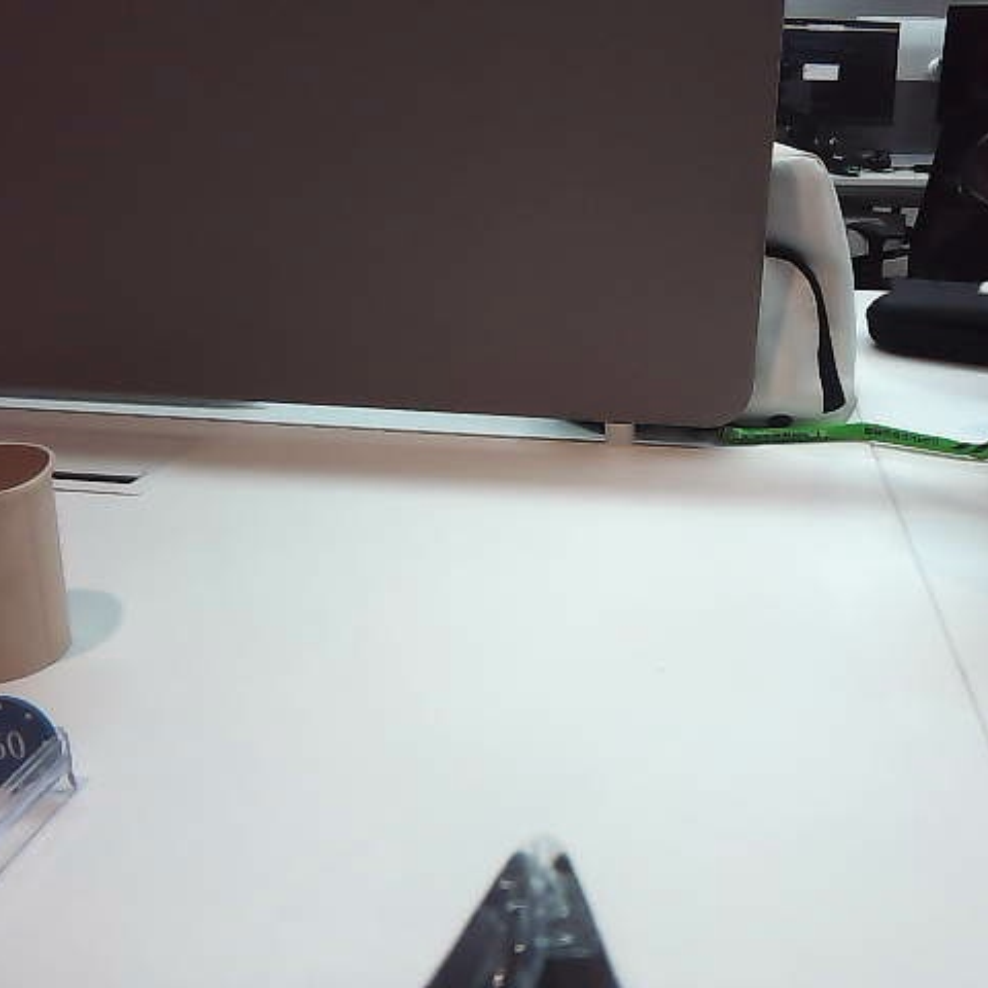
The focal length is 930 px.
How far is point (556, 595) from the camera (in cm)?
51.1
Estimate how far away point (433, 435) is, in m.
0.751
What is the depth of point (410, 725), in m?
0.402
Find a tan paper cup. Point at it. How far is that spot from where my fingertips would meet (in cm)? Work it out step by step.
Where the fingertips would meet: at (539, 855), depth ≈ 9.6 cm
Tan paper cup: at (13, 626), depth ≈ 41.9 cm
Ahead = object depth - fingertip depth = 41.9 - 9.6 = 32.3 cm
Right of the fingertips ≈ -26.4 cm
Down from the fingertips ≈ 2.3 cm
Straight-line distance = √(ahead² + right² + down²) = √(32.3² + (-26.4)² + 2.3²) = 41.8 cm
